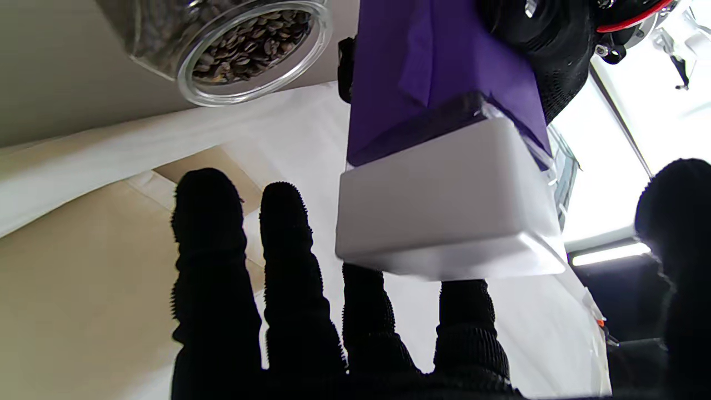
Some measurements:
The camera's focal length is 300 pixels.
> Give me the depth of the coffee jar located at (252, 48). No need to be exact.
0.19 meters
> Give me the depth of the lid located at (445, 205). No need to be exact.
0.08 meters
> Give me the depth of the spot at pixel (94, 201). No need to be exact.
0.34 meters
